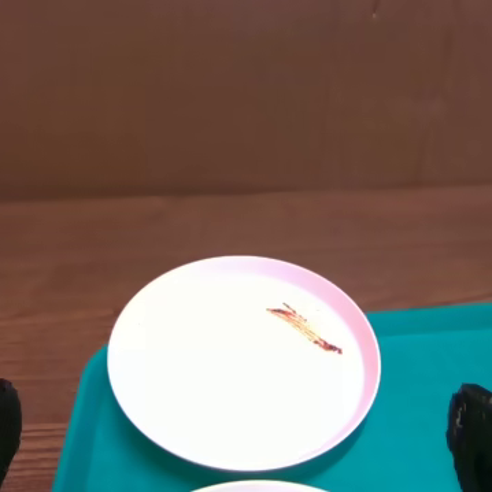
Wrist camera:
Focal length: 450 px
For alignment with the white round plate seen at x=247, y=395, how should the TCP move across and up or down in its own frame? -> 0.7 cm right, then 15.2 cm down
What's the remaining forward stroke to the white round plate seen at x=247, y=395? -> about 15.7 cm
